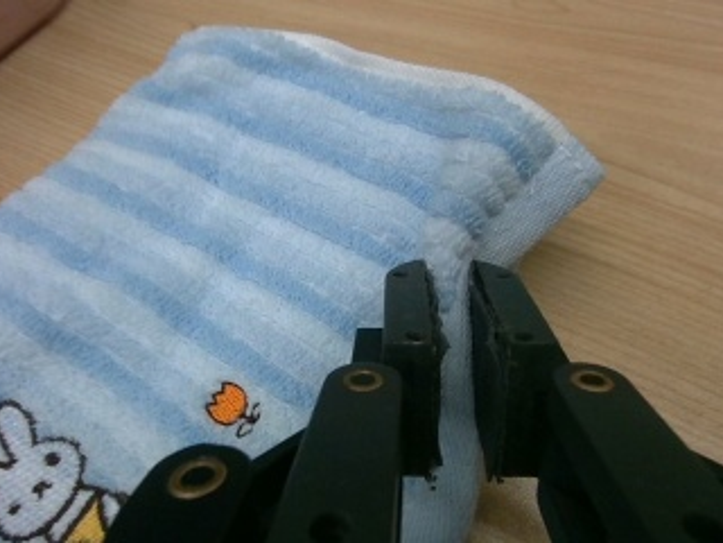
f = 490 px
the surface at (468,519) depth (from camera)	8 centimetres.
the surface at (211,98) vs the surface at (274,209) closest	The surface at (274,209).
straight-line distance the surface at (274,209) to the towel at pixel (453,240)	4 centimetres.
